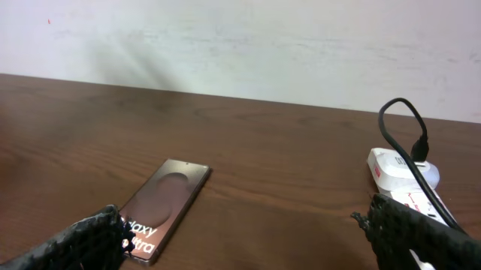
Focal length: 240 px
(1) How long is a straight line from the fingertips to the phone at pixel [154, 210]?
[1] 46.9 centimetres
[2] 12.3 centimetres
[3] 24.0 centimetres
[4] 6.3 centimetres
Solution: [3]
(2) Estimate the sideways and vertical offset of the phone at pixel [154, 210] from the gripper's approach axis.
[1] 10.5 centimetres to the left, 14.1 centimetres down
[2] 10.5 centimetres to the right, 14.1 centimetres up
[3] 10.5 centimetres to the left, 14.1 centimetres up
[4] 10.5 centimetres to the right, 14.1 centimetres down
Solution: [1]
